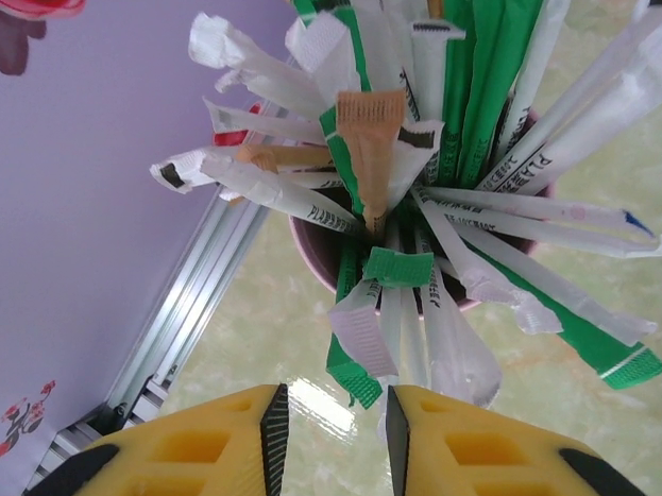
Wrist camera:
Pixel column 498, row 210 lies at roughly 16.8 centimetres from the camera.
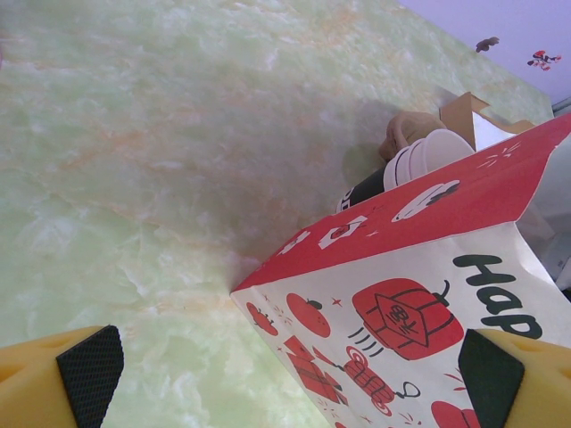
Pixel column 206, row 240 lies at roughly 33.7 centimetres from the camera.
